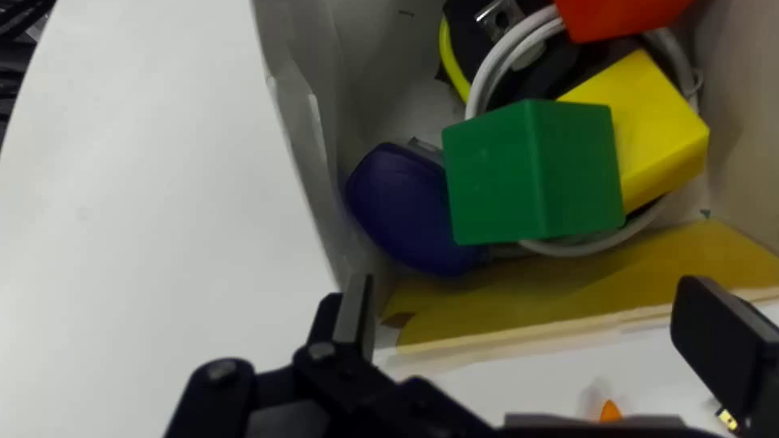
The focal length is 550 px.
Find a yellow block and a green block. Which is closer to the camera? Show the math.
Yellow block: pixel (658, 125), depth: about 23.0 cm
Green block: pixel (530, 157), depth: about 19.5 cm
Depths: 19.5 < 23.0
Answer: green block
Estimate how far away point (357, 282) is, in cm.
14.9
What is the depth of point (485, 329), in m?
0.226
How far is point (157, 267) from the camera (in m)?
0.351
